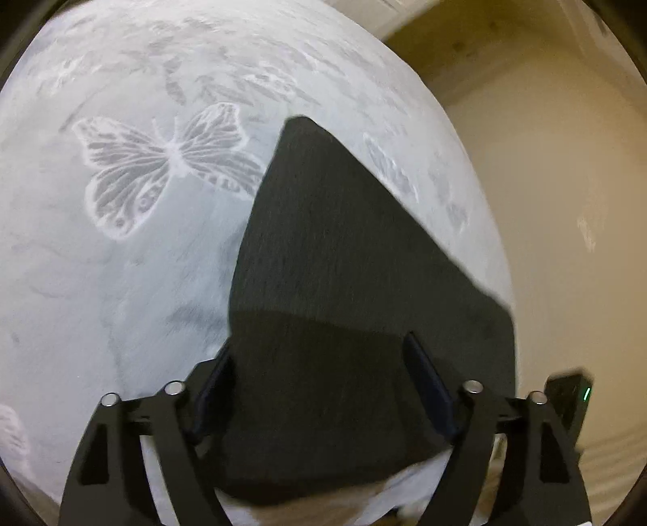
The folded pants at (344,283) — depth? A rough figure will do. about 15 cm
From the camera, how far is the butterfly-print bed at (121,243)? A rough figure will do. about 9 cm
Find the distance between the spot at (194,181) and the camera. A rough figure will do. about 12 cm
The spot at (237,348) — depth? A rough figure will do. about 11 cm
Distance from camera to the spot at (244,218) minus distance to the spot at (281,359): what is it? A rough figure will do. about 2 cm
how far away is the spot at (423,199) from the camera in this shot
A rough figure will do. about 30 cm
